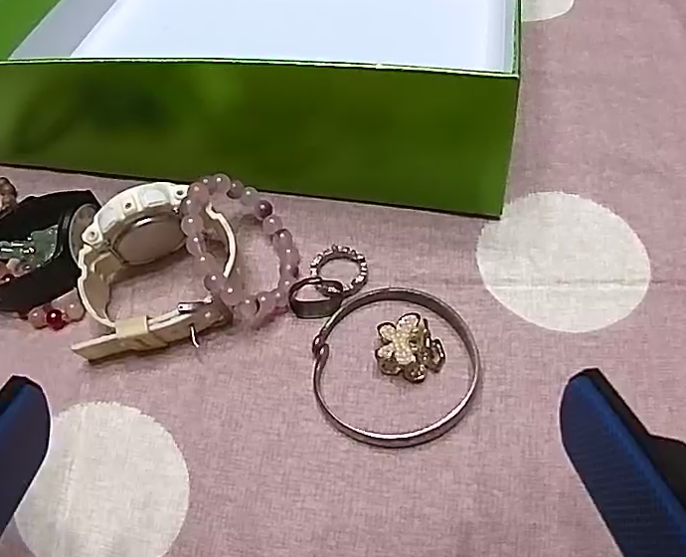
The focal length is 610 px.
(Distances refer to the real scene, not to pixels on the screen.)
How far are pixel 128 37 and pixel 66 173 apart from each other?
11.9cm

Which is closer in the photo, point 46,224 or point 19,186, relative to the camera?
point 46,224

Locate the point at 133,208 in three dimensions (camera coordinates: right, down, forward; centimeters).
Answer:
(-7.8, -2.5, 21.9)

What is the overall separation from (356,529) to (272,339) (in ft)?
0.259

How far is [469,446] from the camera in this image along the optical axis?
19.9 cm

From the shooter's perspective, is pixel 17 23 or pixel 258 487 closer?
pixel 258 487

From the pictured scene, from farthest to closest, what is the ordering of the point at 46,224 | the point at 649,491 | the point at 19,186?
the point at 19,186
the point at 46,224
the point at 649,491

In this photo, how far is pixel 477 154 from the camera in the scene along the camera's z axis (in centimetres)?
22.0

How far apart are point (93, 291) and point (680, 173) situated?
0.264 metres

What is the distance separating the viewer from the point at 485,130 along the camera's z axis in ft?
0.689

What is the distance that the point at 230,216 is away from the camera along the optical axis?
10.46 inches

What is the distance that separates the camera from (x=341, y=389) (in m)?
0.216

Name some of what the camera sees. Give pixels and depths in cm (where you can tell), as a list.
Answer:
- small gold flower brooch [410, 345]: 21.0 cm
- pale pink bead bracelet [242, 259]

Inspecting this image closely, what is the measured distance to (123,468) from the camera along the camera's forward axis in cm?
20.4

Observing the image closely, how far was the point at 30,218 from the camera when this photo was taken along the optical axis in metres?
0.259

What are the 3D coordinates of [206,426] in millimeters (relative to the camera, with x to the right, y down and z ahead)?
(-48, 53, 211)

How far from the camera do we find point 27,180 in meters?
0.292

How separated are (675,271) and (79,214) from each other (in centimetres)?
24.6
